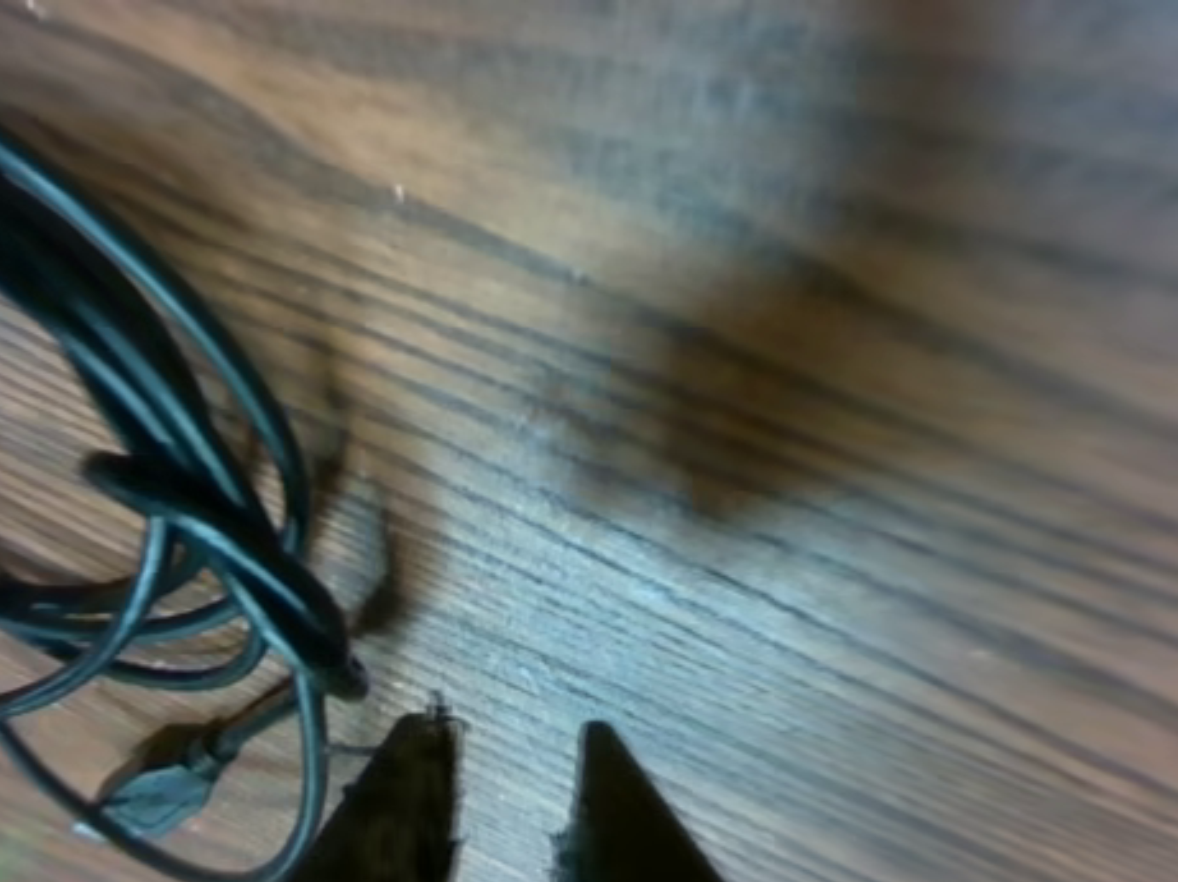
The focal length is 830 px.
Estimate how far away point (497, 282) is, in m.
0.10
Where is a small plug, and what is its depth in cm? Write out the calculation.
Position in the image: (157, 791)
Endpoints: (140, 750), (200, 809)
Apparent size = sqrt((200 - 140)^2 + (809 - 750)^2) = 84 px
Physical size ≈ 1.7 cm
Distance = focal length * physical size / apparent size = 830 * 1.7 / 84 = 16.8 cm
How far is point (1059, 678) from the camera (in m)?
0.10
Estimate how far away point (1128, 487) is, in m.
0.09
